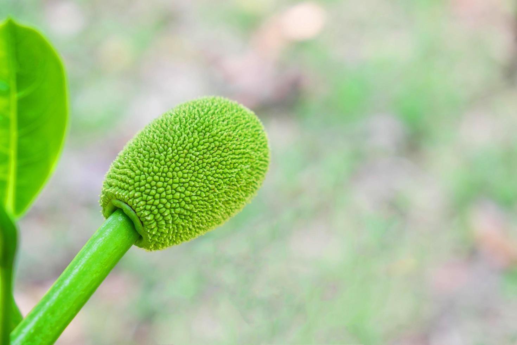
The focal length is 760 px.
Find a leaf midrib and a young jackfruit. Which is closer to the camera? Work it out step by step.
Leaf midrib: at (12, 118), depth ~ 26.8 cm
Young jackfruit: at (187, 171), depth ~ 24.2 cm
Compare the depths: 24.2 < 26.8
Closer to the camera: young jackfruit
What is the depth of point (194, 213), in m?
0.240
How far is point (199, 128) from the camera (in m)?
0.249
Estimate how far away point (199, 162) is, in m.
0.245
